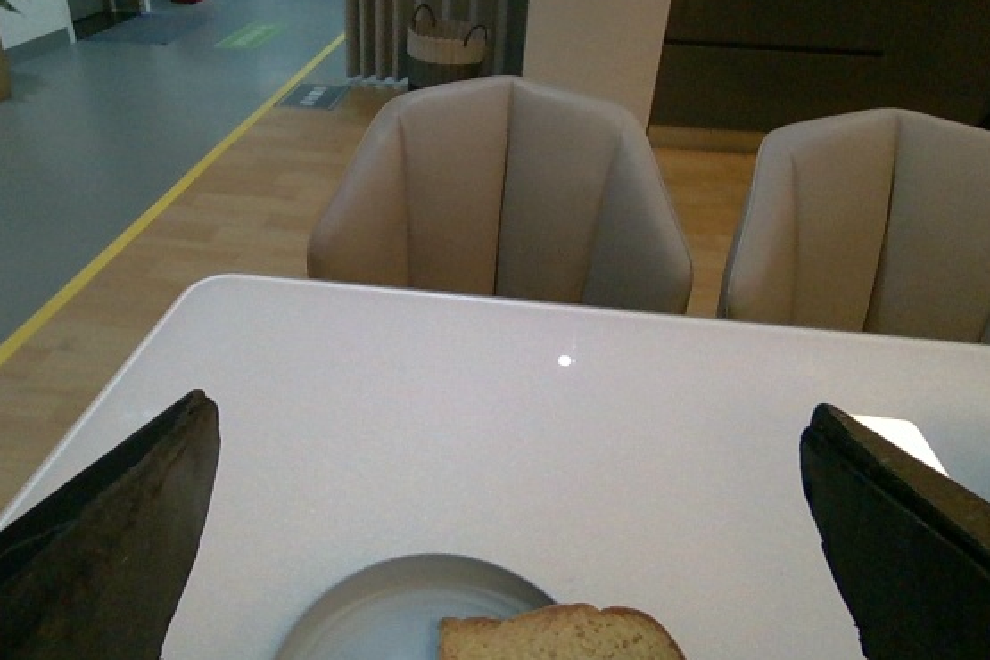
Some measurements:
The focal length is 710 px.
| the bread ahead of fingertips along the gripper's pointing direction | 6.6 in |
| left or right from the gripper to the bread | Right |
